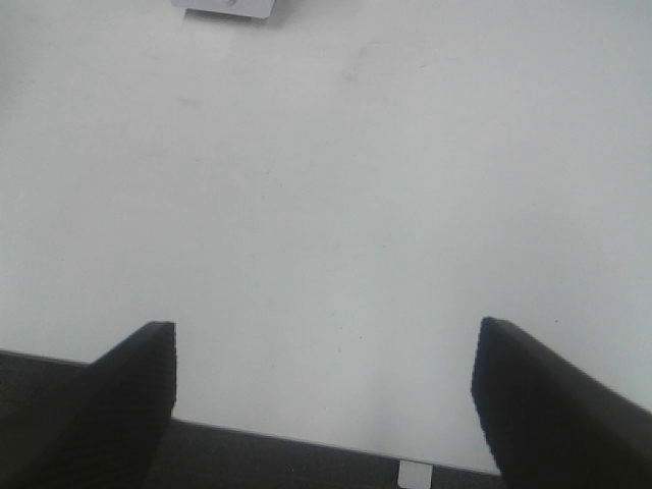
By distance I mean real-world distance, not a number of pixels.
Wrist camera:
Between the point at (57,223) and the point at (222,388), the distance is 6.6 inches.
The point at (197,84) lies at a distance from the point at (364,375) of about 10.5 inches.
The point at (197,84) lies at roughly 16.6 inches from the camera.
